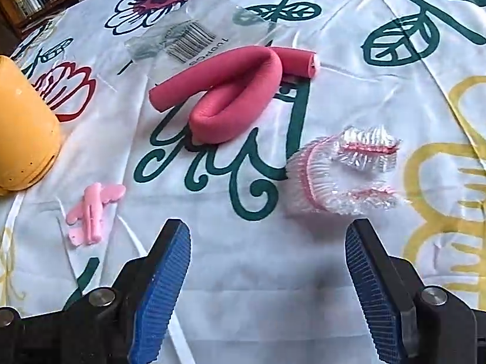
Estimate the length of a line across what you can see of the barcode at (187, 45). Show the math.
Physical span ≈ 3.2 cm
Edge pixels: (175, 59), (204, 28)
Span in the image = √((204 − 175)² + (59 − 28)²) = 42 px
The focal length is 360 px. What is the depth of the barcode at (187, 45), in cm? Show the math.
Depth = focal length × physical span ÷ span in the image = 360 × 3.2 ÷ 42 = 27.4 cm
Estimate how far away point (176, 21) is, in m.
0.27
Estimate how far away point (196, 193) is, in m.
0.17
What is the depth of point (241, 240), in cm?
14.9
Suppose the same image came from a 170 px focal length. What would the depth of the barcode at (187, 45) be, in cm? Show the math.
Depth = focal length × physical span ÷ span in the image = 170 × 3.2 ÷ 42 = 13.0 cm
